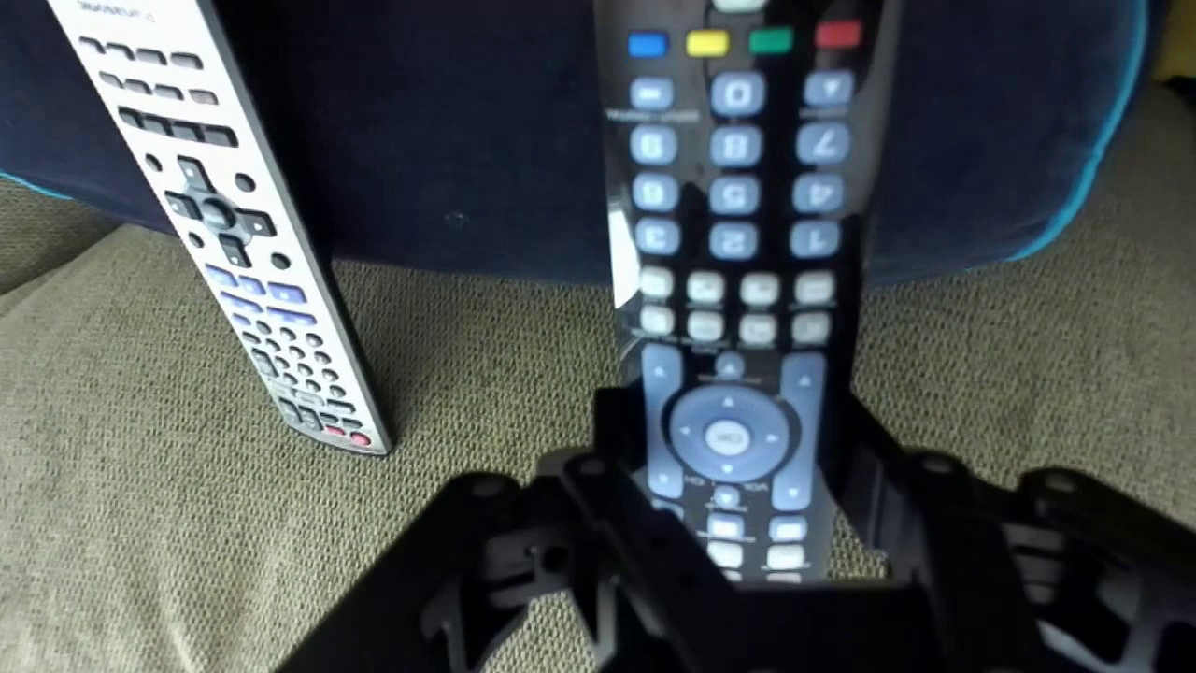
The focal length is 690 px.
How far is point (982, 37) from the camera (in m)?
0.156
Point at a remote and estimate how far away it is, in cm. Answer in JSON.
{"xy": [745, 82], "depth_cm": 11.5}
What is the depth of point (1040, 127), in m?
0.166
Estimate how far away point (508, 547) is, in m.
0.111
